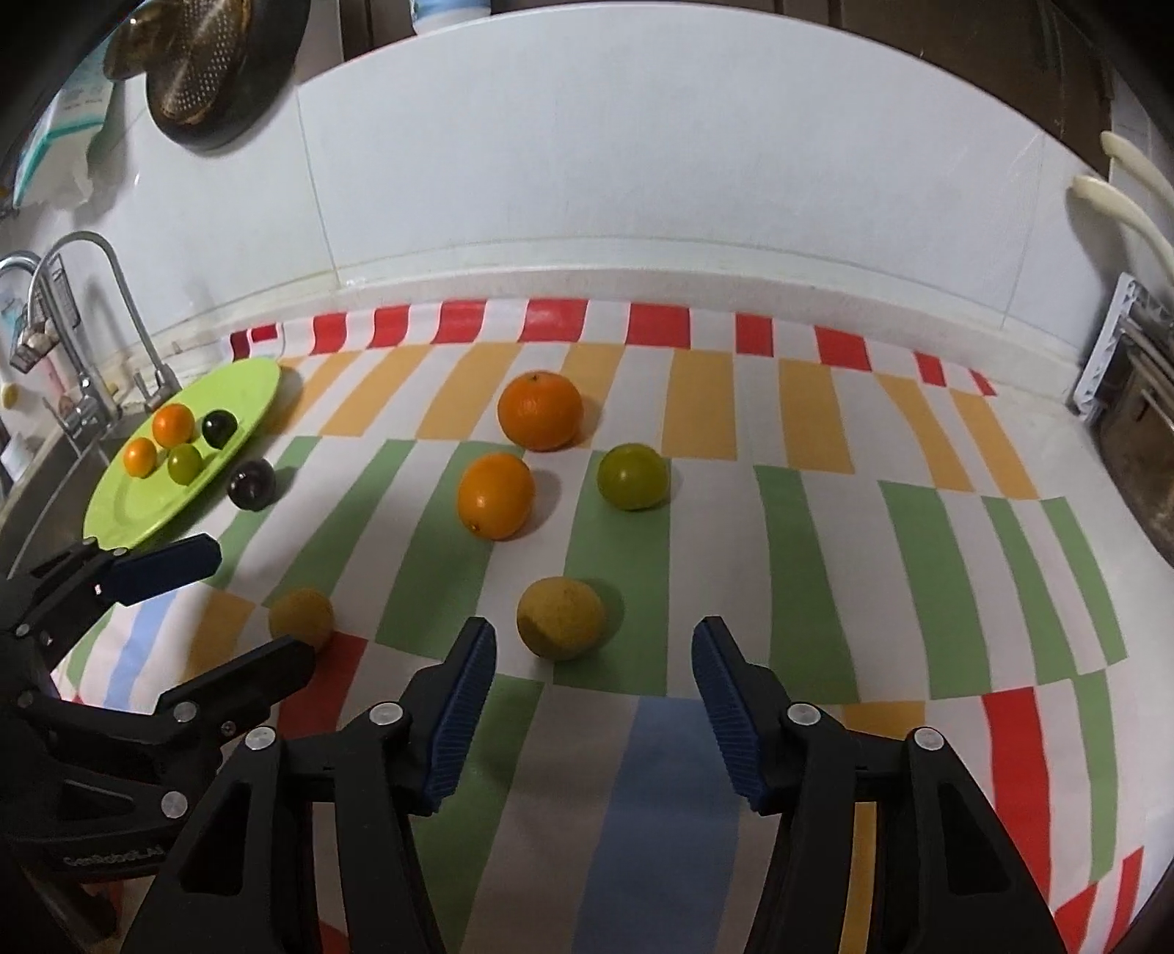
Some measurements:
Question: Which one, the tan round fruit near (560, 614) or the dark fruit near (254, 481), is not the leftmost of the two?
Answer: the tan round fruit

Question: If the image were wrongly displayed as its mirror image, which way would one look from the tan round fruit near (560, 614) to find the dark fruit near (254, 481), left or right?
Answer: right

